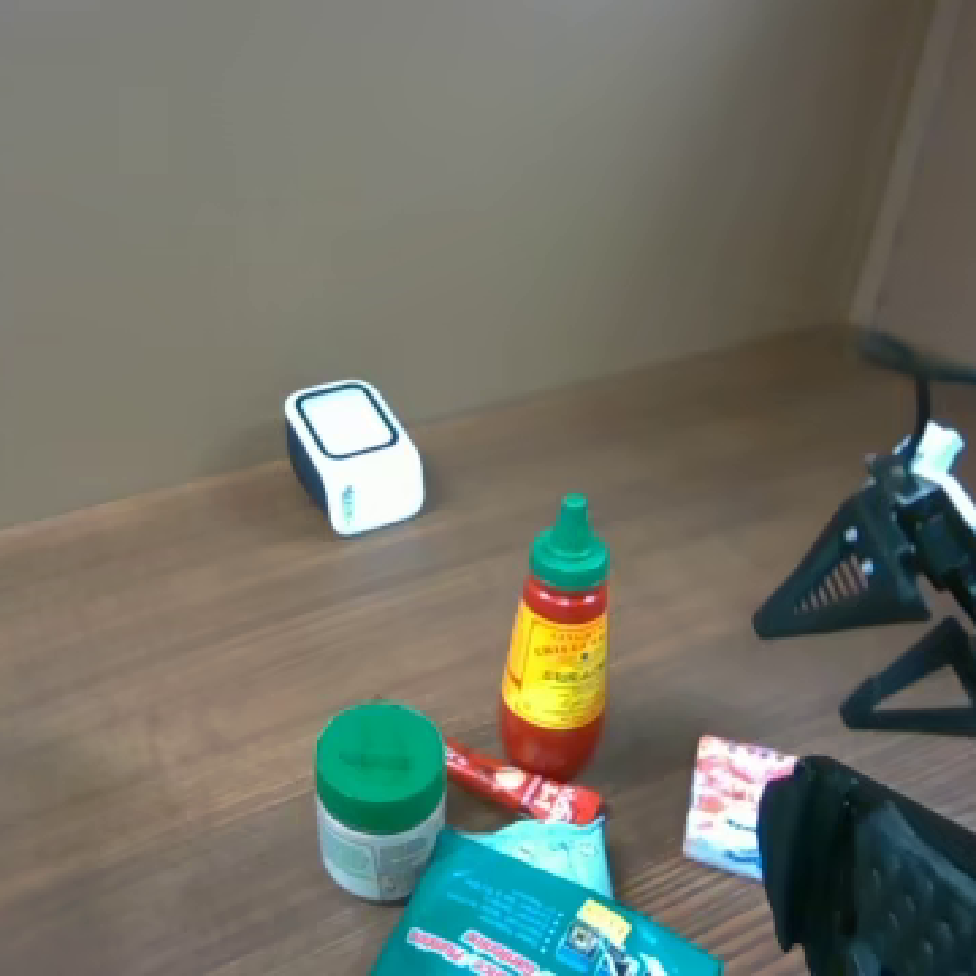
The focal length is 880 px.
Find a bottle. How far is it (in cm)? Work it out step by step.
Position in the image: (557, 662)
Edges: (512, 632), (607, 640)
Span in pixels = sqrt((607 - 512)^2 + (640 - 632)^2) = 95 px
True span ≈ 5.0 cm
Distance = focal length * true span / span in pixels = 880 * 5.0 / 95 = 46.3 cm
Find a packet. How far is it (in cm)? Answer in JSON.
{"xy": [502, 920], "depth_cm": 39.4}
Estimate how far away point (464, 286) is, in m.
0.854
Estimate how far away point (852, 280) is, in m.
1.090
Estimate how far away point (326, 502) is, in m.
0.728
